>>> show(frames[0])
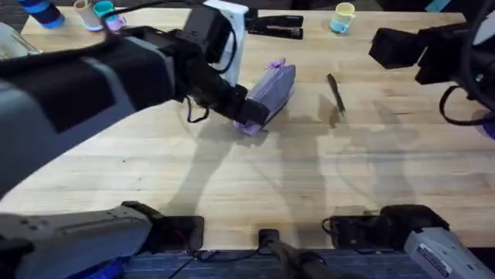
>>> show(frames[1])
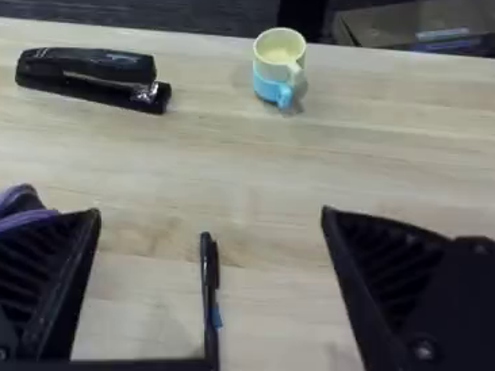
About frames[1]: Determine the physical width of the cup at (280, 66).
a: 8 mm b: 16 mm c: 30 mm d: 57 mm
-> d
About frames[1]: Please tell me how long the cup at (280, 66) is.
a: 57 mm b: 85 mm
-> b
